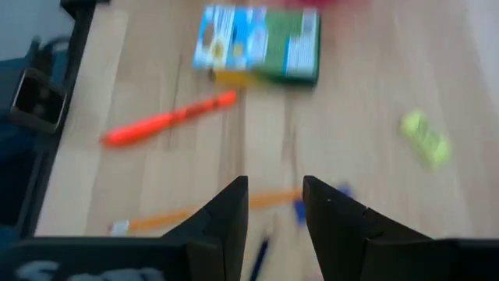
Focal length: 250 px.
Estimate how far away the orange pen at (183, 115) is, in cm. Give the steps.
True size ≈ 13.5 cm
Endpoints: (102, 143), (236, 98)
Apparent size = √((236 - 102)² + (143 - 98)²) = 141 px
Distance from the camera = focal length · true size / apparent size = 250 · 13.5 / 141 = 23.9 cm
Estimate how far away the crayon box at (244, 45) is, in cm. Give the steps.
True size ≈ 11.6 cm
Endpoints: (196, 43), (319, 49)
Apparent size = √((319 - 196)² + (49 - 43)²) = 123 px
Distance from the camera = focal length · true size / apparent size = 250 · 11.6 / 123 = 23.6 cm
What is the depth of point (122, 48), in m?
0.28
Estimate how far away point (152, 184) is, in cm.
22.9
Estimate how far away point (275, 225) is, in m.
0.21
